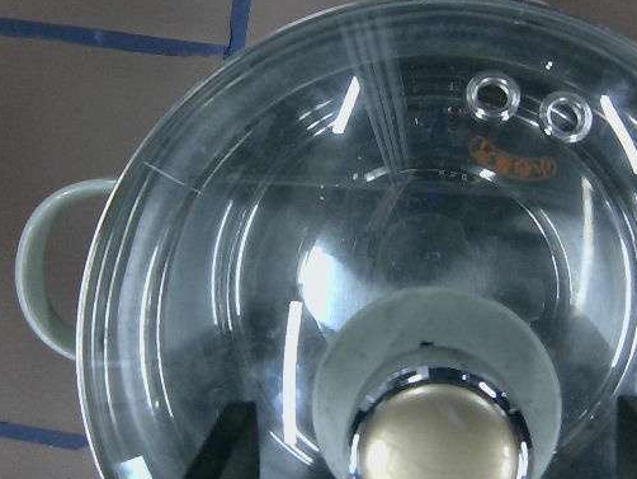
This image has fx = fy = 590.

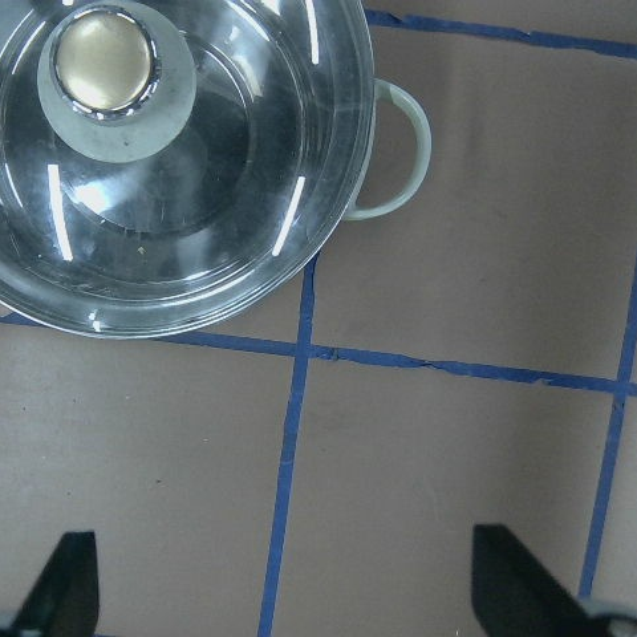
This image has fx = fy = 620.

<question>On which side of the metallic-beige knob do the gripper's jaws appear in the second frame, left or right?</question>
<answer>right</answer>
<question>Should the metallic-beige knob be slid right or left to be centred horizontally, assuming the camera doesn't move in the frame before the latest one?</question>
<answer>left</answer>
